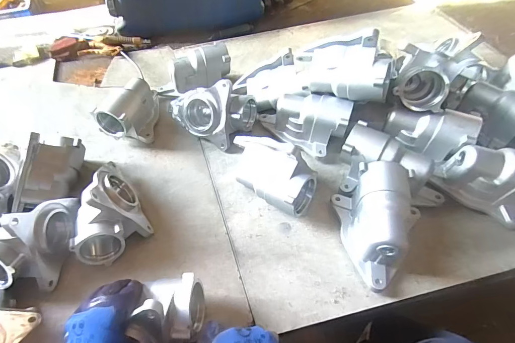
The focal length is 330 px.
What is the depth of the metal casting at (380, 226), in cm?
50.1
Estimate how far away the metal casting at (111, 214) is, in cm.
54.6
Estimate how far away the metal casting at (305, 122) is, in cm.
65.0
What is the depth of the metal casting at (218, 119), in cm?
68.6
